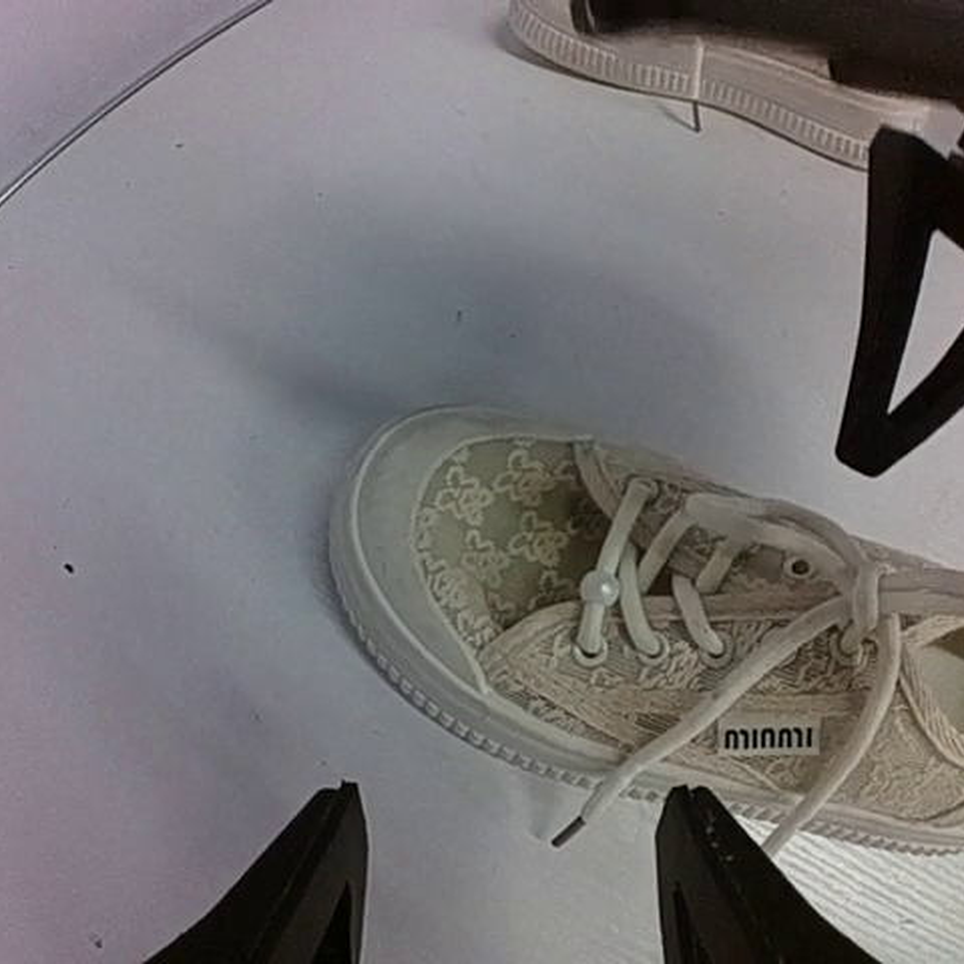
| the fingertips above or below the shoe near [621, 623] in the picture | below |
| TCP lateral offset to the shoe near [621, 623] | right 0.024 meters |
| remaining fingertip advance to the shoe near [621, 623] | 0.071 meters |
